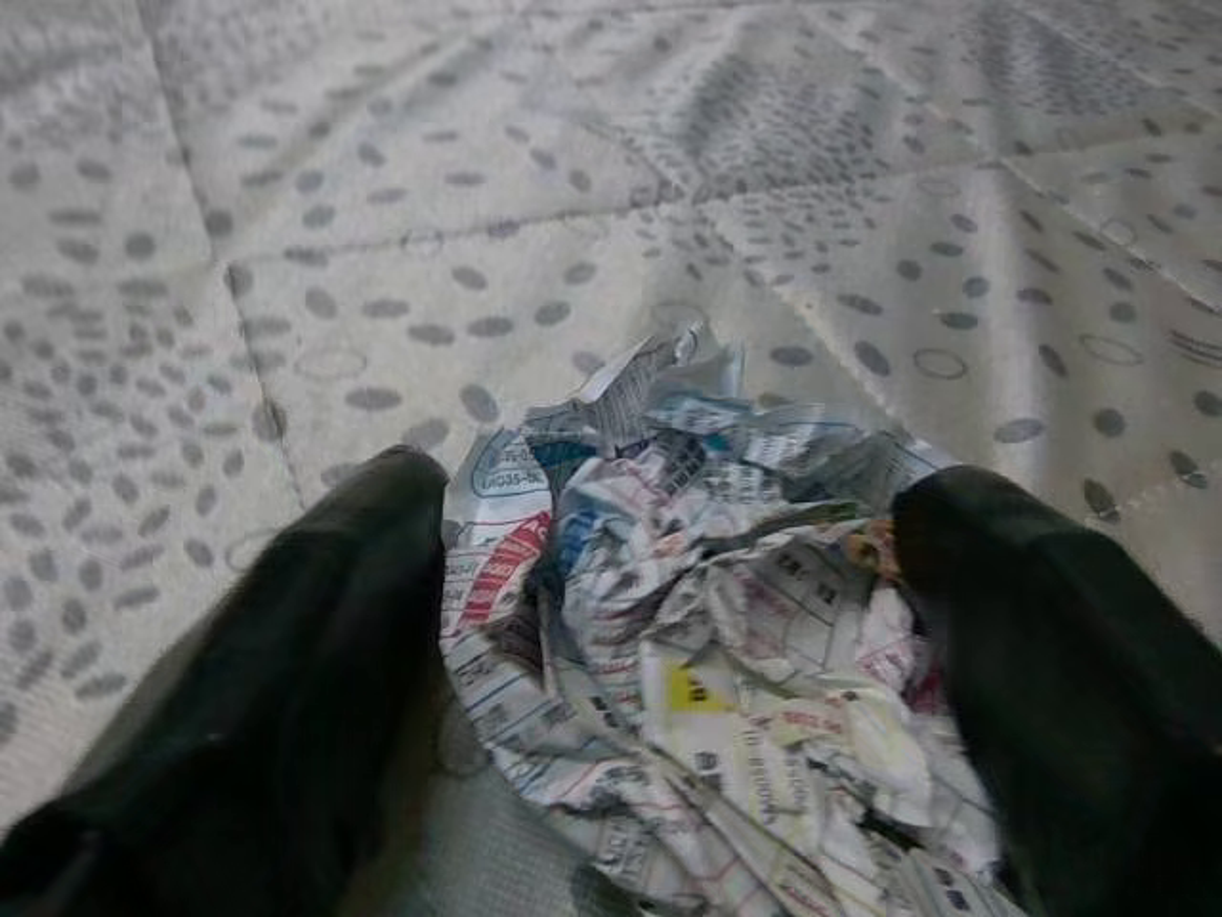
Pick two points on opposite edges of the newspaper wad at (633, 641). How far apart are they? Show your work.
Real span ≈ 5.5 cm
Edges: (448, 665), (906, 606)
Span in pixels = sqrt((906 - 448)^2 + (665 - 606)^2) = 462 px
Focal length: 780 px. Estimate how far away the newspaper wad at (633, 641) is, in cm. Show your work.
Distance = focal length * real span / span in pixels = 780 * 5.5 / 462 = 9.3 cm
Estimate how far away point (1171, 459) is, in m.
0.133
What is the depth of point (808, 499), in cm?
10.4
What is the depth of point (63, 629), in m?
0.092
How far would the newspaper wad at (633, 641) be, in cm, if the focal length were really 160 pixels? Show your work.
Distance = focal length * real span / span in pixels = 160 * 5.5 / 462 = 1.9 cm
